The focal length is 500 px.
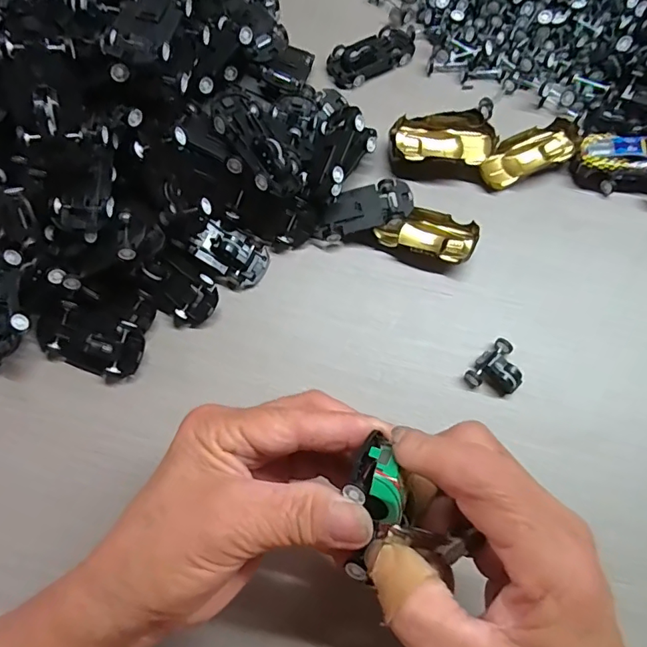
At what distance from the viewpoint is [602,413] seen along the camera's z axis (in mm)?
290

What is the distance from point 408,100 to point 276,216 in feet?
0.461

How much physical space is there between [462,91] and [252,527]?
32.4 centimetres

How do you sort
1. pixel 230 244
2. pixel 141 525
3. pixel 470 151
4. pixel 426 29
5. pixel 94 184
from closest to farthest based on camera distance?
pixel 141 525, pixel 94 184, pixel 230 244, pixel 470 151, pixel 426 29

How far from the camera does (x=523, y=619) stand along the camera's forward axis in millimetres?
159

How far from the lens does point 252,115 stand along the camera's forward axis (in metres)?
0.285

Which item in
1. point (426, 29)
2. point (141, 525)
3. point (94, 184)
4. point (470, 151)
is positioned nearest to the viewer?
point (141, 525)

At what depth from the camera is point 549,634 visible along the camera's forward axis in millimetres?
153

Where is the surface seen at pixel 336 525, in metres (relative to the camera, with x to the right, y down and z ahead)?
(0.005, 0.072, 0.177)

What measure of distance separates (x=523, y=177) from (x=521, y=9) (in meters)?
0.129

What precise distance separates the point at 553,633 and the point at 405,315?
0.183m

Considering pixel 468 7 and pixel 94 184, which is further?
pixel 468 7

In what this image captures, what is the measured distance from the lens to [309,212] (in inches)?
12.02

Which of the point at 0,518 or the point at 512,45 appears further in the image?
the point at 512,45

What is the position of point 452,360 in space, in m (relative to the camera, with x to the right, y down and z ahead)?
(0.076, 0.022, 0.295)

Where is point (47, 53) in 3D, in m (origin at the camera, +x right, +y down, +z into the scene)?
(-0.127, -0.124, 0.229)

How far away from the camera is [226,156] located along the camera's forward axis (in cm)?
27.4

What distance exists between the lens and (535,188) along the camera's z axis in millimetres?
332

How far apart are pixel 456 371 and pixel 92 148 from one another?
9.13 inches

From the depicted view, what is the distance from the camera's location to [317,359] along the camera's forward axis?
0.976 ft

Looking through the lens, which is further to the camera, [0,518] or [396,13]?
[396,13]

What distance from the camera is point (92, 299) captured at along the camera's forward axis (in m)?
0.290

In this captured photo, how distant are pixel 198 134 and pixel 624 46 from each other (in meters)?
0.299
